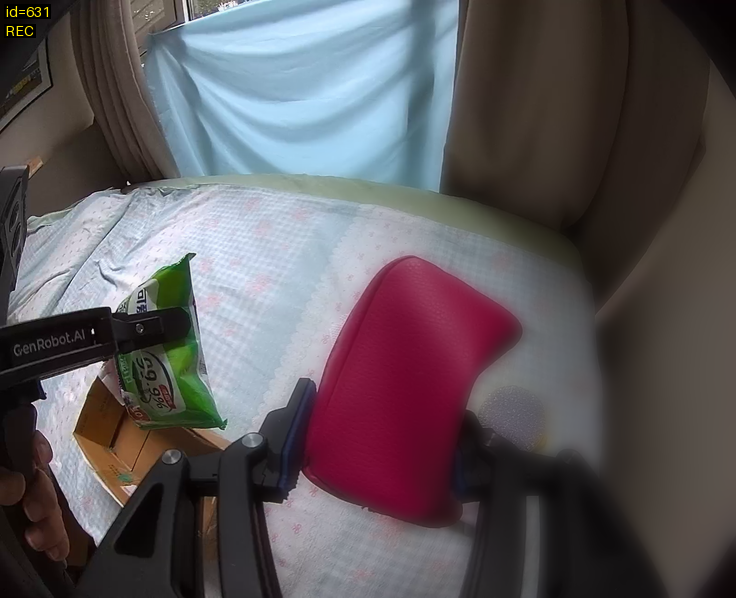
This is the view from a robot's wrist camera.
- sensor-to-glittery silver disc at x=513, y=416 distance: 33.7 centimeters
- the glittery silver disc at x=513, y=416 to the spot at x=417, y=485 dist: 32.9 centimeters
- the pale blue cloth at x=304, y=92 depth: 69.2 centimeters
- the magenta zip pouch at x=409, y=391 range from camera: 9.0 centimeters
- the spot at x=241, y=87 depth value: 69.4 centimeters
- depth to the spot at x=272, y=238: 57.8 centimeters
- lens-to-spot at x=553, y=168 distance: 45.3 centimeters
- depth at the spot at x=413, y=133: 73.8 centimeters
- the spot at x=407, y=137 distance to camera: 75.5 centimeters
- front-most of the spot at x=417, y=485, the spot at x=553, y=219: the spot at x=417, y=485
